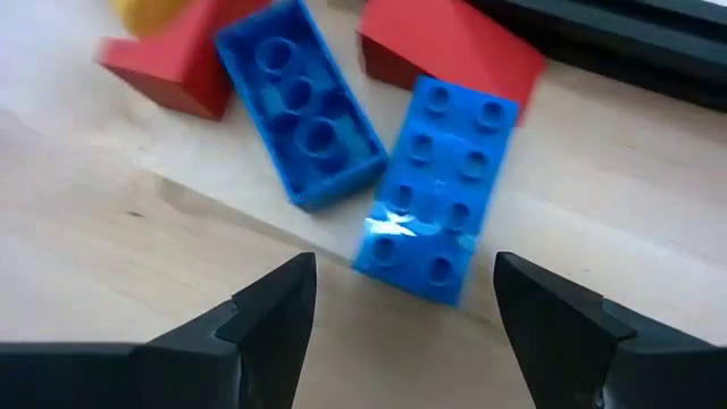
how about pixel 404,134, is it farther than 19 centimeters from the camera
No
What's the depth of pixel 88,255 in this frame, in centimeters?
About 13.4 centimeters
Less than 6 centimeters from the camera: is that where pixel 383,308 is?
No
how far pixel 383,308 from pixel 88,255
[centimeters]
About 11.0 centimeters
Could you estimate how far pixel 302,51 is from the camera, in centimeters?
About 12.1 centimeters
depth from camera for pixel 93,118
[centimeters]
About 14.5 centimeters
